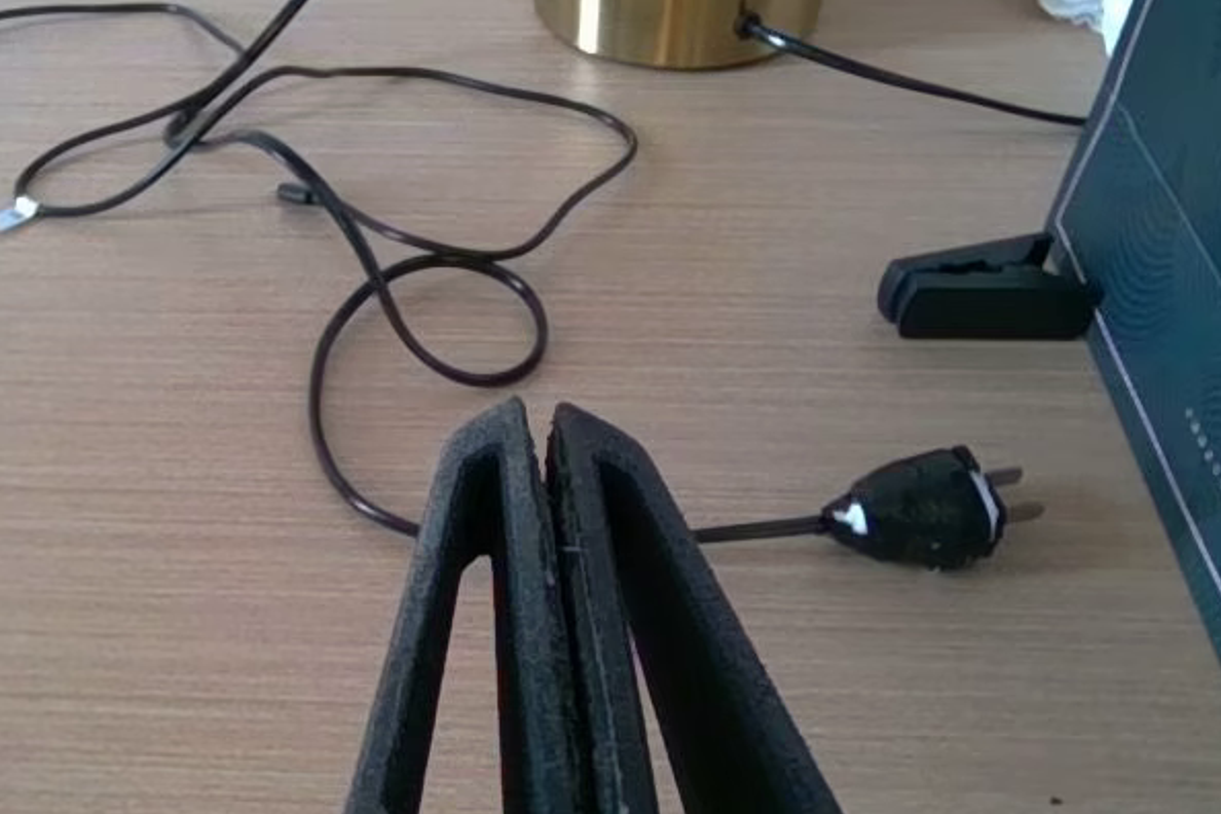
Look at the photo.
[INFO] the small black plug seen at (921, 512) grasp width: 3.1 cm
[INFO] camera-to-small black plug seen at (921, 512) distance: 33.2 cm
